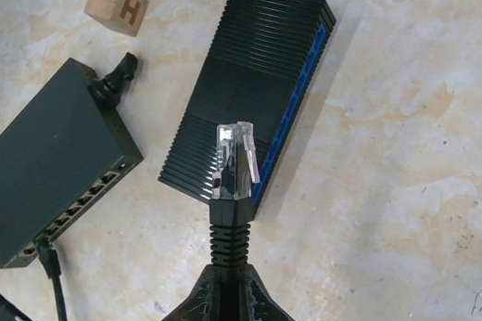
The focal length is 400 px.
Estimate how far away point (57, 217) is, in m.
0.317
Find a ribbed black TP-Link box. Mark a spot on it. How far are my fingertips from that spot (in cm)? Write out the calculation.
Where the fingertips would meet: pixel (233, 271), depth ≈ 14.9 cm
Ribbed black TP-Link box: pixel (274, 28), depth ≈ 24.5 cm
Forward = object depth − fingertip depth = 24.5 − 14.9 = 9.6 cm
Right of the fingertips ≈ 2.3 cm
Down from the fingertips ≈ -13.5 cm
Total distance = √(forward² + right² + down²) = √(9.6² + 2.3² + (-13.5)²) = 16.7 cm
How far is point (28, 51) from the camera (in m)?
0.375
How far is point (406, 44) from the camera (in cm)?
23.8
